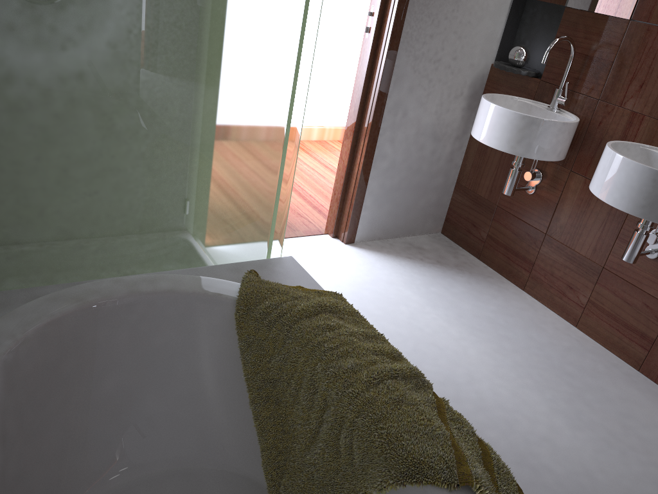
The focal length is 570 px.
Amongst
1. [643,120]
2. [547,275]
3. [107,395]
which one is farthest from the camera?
[547,275]

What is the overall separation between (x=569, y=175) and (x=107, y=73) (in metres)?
2.03

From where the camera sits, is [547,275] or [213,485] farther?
[547,275]

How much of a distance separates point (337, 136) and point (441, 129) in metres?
1.73

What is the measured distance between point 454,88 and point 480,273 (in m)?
0.93

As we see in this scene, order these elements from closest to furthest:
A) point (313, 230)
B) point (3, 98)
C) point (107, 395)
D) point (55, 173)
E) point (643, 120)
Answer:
point (3, 98), point (55, 173), point (107, 395), point (643, 120), point (313, 230)

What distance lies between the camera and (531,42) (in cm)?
278

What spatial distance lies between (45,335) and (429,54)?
206 centimetres

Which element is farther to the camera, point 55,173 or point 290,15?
point 290,15

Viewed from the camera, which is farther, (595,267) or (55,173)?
(595,267)

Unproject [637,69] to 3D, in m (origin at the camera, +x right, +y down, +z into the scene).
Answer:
(1.21, -0.70, 2.25)

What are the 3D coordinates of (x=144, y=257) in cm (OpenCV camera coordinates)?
(-49, 3, 151)

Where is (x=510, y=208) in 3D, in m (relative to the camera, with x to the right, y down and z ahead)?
(0.90, -0.19, 2.83)

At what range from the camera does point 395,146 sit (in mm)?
2778

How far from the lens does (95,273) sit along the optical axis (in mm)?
1458

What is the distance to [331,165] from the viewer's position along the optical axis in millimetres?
3964

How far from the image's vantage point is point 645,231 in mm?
2115

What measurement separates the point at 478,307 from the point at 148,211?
5.43 feet

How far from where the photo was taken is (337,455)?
1.19m

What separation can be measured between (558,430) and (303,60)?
1.47 meters

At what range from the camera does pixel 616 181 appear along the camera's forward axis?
1934mm

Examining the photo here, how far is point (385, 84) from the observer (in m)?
2.57

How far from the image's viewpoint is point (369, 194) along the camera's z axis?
2840 millimetres
